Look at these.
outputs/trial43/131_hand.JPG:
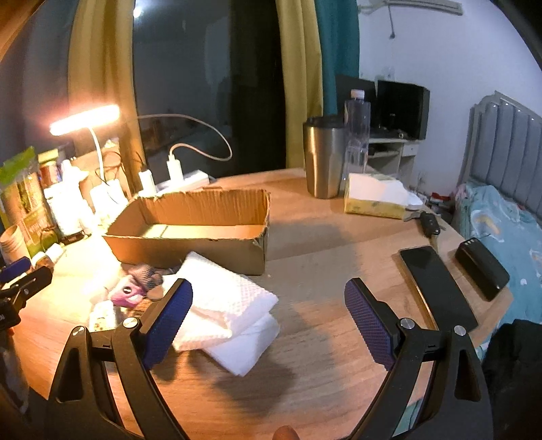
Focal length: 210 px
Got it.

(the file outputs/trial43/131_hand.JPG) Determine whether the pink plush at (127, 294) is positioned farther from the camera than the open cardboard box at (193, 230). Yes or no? No.
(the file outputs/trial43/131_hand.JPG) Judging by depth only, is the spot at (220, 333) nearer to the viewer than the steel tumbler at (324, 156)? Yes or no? Yes.
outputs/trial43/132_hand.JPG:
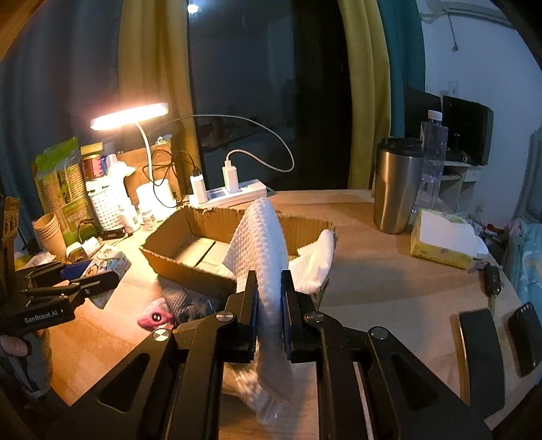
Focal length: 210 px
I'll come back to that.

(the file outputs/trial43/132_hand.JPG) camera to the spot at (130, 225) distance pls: 410 mm.
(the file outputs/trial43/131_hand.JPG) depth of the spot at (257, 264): 253 mm.
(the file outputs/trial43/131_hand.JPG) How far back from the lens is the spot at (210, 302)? 169 mm.
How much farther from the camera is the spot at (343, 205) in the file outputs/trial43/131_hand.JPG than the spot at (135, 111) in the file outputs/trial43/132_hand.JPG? 131 mm.
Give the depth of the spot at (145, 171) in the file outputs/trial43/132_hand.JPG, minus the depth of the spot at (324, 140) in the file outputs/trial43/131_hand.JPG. 120 mm.
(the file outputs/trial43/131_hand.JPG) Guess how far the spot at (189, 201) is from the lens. 347 mm.
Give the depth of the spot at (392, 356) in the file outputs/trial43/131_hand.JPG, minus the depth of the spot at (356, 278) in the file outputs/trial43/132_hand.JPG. -216 mm.
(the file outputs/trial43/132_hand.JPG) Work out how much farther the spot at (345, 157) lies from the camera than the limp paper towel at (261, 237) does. 793 mm.
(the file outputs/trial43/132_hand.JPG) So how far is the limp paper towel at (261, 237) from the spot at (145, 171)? 500 mm.
